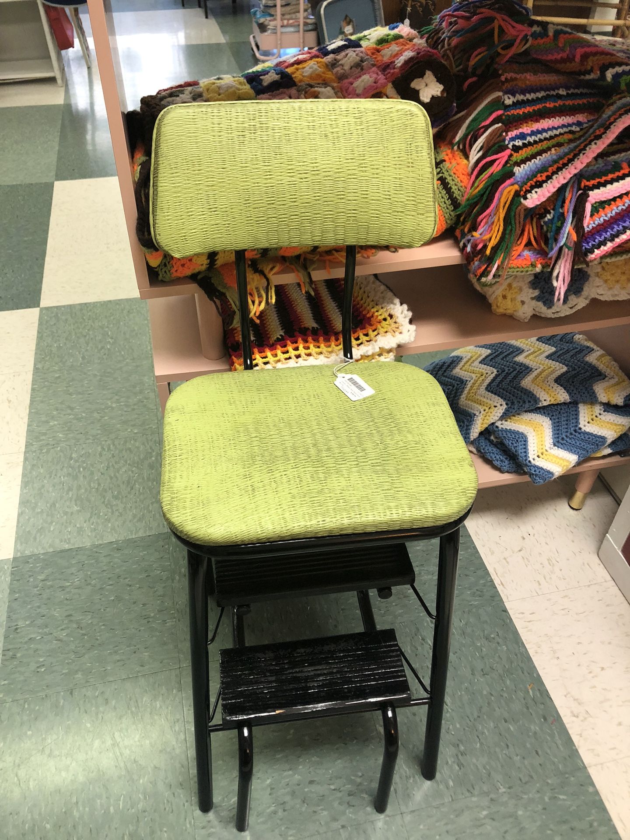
Find the true width of the step stool chair seen at 302,432. A rough figure will do. Reply in plain English.
=> The step stool chair seen at 302,432: about 351 mm.
Can you estimate how long the green vinyl backrest is? A rough figure will do. Reply in plain English.
=> Somewhere around 342 mm.
Length of the step stool chair seen at 302,432 (longest side)? A rough figure will do. Reply in plain English.
=> Maybe 868 mm.
How much length does the green vinyl seat cushion have? A rough figure will do. Reply in plain English.
=> Roughly 353 mm at its longest.
How far off is the green vinyl seat cushion seen at 312,454 from the green vinyl backrest seen at 292,175? A rough figure will do. Reply in plain English.
=> Approximately 346 mm.
